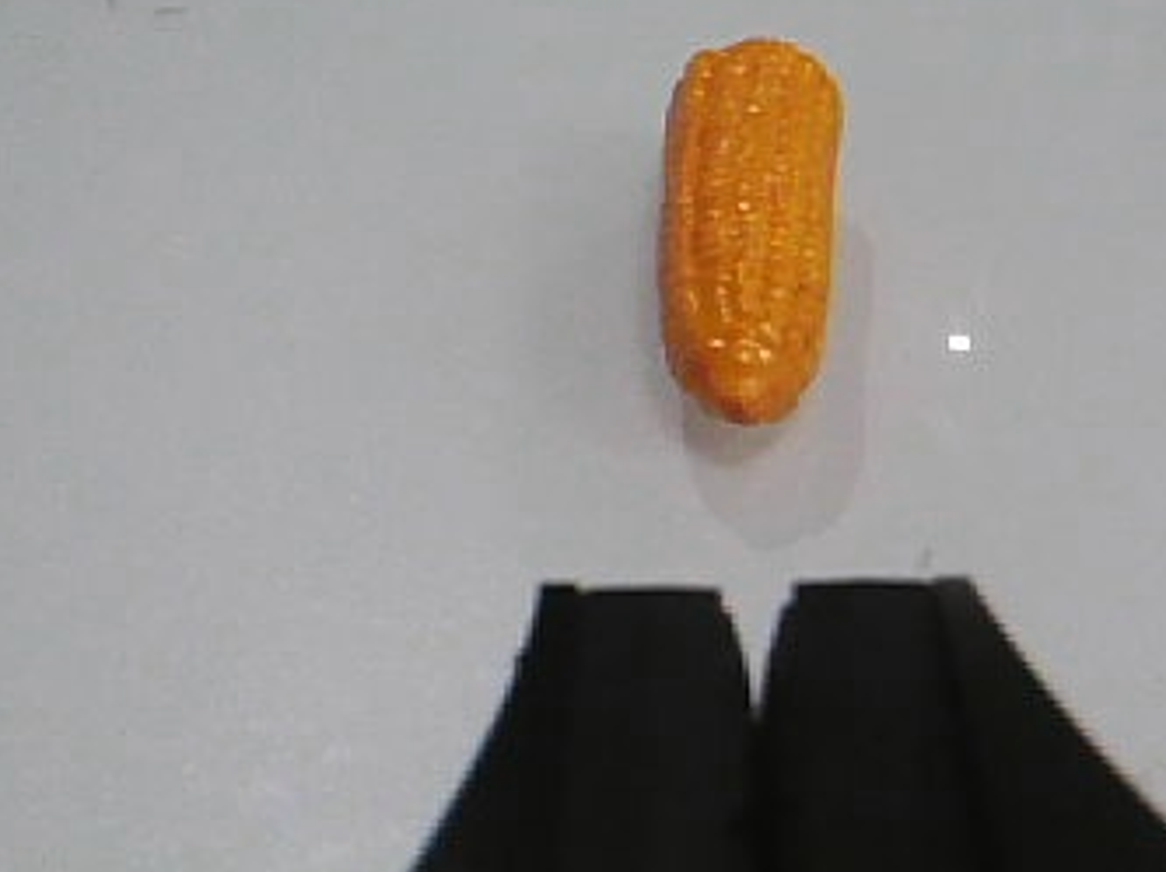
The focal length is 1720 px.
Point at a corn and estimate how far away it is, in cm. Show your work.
Position in the image: (751, 222)
Edges: (663, 228), (838, 236)
Span in the image = sqrt((838 - 663)^2 + (236 - 228)^2) = 175 px
Actual span ≈ 4.1 cm
Distance = focal length * actual span / span in the image = 1720 * 4.1 / 175 = 40.3 cm
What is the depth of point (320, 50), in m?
0.541
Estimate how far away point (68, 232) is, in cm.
44.7
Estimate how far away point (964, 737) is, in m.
0.096
